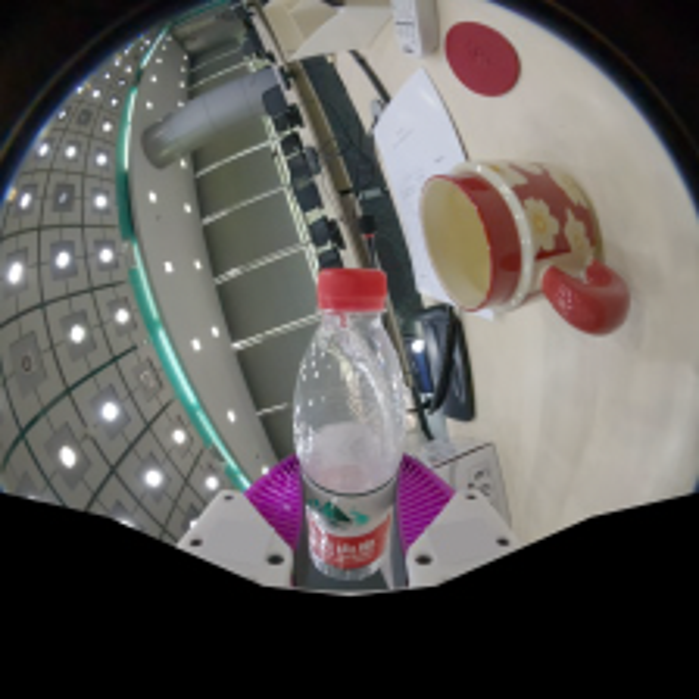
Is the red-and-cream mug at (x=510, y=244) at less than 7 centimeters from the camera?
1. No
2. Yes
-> 1. No
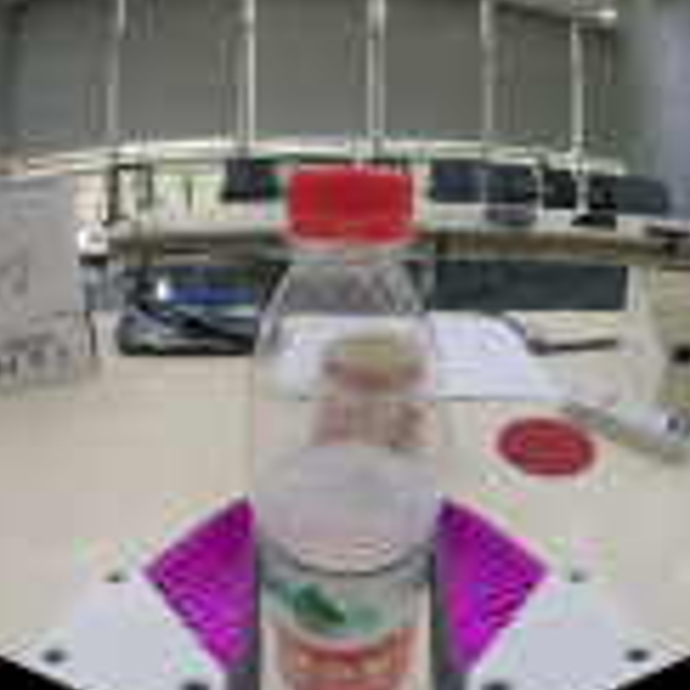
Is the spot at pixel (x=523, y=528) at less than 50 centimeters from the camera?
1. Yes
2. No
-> 1. Yes
